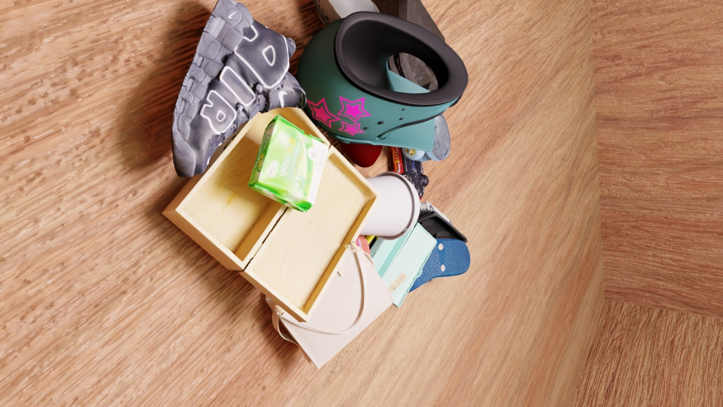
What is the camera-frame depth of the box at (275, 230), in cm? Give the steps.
Opposite edges: (187, 182), (321, 294)
Physical size parallel to the image plane ≈ 25.5 cm
Apparent size = √((321 − 187)² + (294 − 182)²) = 175 px
Focal length ≈ 520 px
Depth = focal length × physical size / apparent size = 520 × 25.5 / 175 = 75.8 cm
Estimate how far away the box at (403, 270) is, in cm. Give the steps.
Opposite edges: (434, 238), (393, 303)
Physical size parallel to the image plane ≈ 16.2 cm
Apparent size = √((434 − 393)² + (303 − 238)²) = 77 px
Depth = focal length × physical size / apparent size = 520 × 16.2 / 77 = 109.4 cm
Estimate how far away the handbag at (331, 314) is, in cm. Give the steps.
Opposite edges: (284, 339), (381, 278)
Physical size parallel to the image plane ≈ 18.9 cm
Apparent size = √((381 − 284)² + (339 − 278)²) = 115 px
Depth = focal length × physical size / apparent size = 520 × 18.9 / 115 = 85.5 cm
